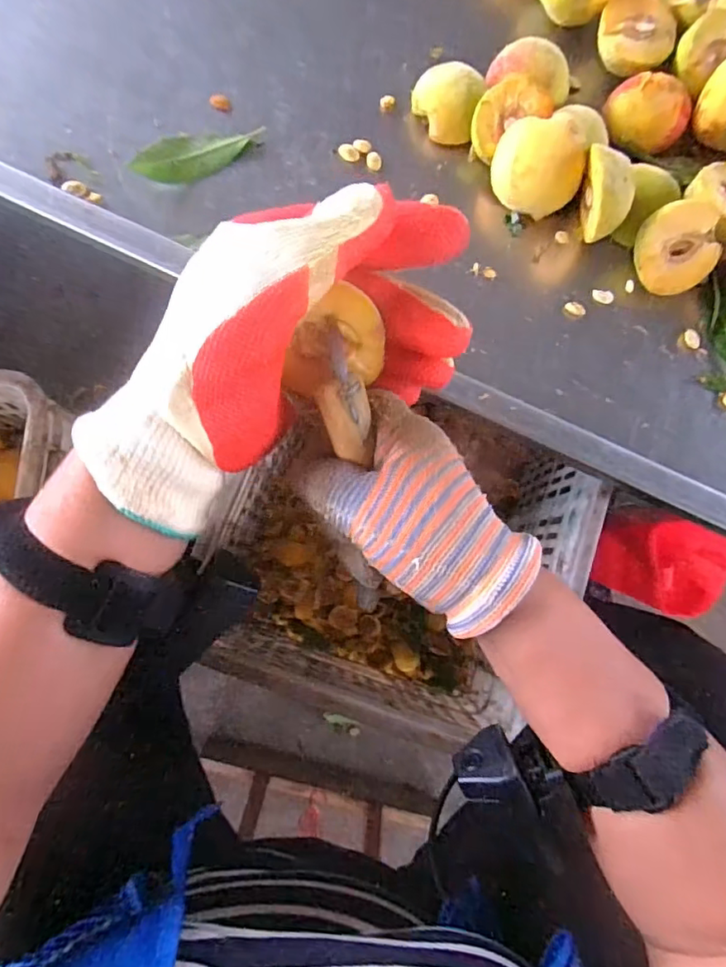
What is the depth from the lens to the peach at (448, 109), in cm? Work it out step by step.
Edges: (447, 61), (447, 147)
True size across the view ≈ 6.5 cm
Size in pixels = 147 - 61 = 86 px
Focal length ≈ 530 px
Depth = focal length × true size / size in pixels = 530 × 6.5 / 86 = 40.1 cm
